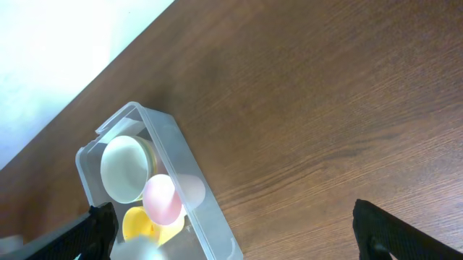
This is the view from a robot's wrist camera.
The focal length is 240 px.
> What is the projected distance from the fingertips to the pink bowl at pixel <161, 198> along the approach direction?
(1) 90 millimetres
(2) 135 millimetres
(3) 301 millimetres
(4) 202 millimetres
(4) 202 millimetres
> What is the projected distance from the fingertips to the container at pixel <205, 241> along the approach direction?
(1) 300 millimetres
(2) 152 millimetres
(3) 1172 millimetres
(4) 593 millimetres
(2) 152 millimetres
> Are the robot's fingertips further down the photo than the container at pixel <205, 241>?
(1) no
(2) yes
(1) no
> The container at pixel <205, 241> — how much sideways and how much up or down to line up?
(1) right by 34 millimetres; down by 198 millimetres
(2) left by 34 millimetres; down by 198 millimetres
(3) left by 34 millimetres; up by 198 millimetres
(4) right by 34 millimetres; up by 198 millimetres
(2) left by 34 millimetres; down by 198 millimetres
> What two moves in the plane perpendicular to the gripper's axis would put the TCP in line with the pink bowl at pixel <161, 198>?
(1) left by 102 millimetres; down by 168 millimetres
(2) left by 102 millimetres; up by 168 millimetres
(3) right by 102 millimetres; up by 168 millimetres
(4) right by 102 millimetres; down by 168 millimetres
(1) left by 102 millimetres; down by 168 millimetres
